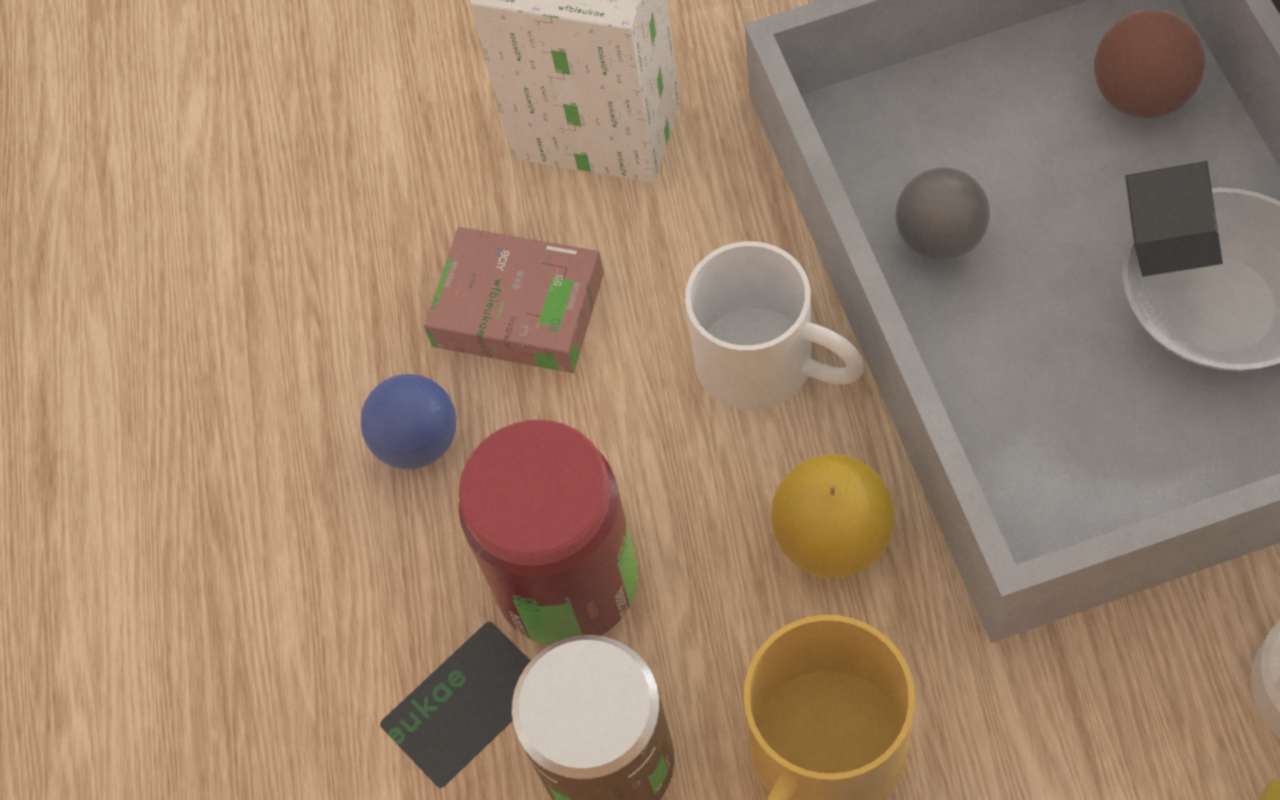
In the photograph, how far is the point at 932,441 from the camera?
0.99 m

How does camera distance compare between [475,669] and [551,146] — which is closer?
[475,669]

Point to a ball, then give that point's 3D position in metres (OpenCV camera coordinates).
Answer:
[1149,64], at (0.308, -0.203, 1.105)

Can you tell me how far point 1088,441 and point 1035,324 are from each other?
82 millimetres

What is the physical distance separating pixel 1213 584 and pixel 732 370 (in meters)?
0.29

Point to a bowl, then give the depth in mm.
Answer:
[1221,296], 1092 mm

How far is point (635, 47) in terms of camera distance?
41.39 inches

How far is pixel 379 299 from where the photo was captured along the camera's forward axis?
115.5 centimetres

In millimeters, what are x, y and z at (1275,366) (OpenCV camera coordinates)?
(373, -20, 1073)

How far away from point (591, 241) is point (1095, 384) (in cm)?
32.4

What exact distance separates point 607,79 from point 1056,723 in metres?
0.45

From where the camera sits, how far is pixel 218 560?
1085 millimetres

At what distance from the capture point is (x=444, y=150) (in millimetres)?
1201

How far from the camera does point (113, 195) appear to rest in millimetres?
1210

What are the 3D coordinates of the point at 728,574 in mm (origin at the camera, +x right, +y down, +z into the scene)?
(51, 100, 1050)

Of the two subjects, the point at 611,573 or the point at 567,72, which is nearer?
the point at 611,573

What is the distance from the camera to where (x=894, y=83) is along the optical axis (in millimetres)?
1188

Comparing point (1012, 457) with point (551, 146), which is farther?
point (551, 146)

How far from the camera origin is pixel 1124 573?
0.98 meters
